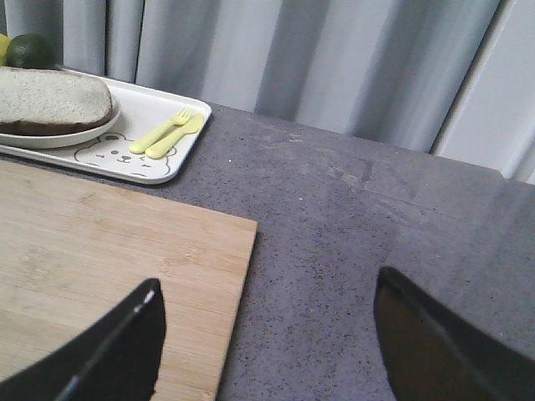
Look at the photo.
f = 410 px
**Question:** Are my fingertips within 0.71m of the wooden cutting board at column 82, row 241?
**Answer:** Yes

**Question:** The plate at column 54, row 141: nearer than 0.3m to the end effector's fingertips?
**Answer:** No

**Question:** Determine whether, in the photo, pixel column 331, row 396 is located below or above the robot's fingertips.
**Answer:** Below

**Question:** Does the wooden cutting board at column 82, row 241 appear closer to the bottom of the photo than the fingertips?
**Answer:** No

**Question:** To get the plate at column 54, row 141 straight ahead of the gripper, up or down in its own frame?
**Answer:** down

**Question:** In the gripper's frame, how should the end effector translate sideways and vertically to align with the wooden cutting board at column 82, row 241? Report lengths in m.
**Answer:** left by 0.17, then down by 0.10

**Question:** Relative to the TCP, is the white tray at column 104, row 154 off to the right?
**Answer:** No

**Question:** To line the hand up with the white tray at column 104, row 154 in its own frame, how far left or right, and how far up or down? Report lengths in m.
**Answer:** left by 0.20, then down by 0.07

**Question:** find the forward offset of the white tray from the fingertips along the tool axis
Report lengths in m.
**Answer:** 0.39

